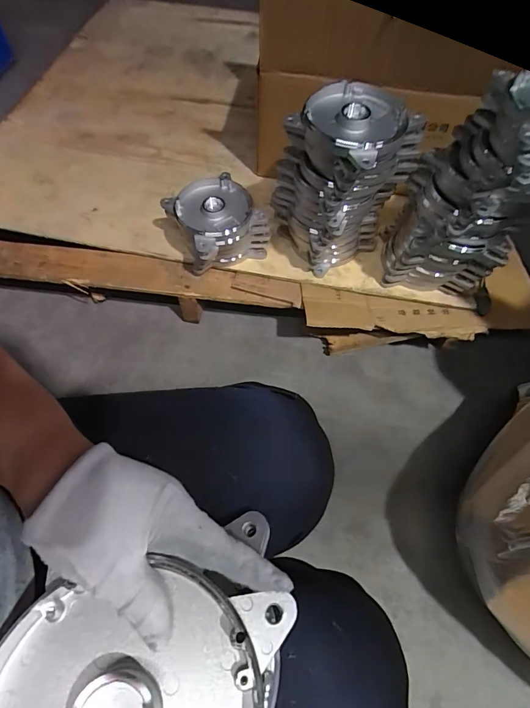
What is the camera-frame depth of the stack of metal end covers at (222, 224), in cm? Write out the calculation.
Opposite edges: (199, 180), (239, 262)
True size across the line of sight ≈ 16.7 cm
Apparent size = sqrt((239 - 199)^2 + (262 - 180)^2) = 91 px
Focal length ≈ 380 px
Distance = focal length * true size / apparent size = 380 * 16.7 / 91 = 69.7 cm
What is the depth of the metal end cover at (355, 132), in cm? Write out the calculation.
Opposite edges: (300, 122), (425, 122)
True size across the line of sight ≈ 16.8 cm
Apparent size = 425 - 300 = 125 px
Distance = focal length * true size / apparent size = 380 * 16.8 / 125 = 51.1 cm
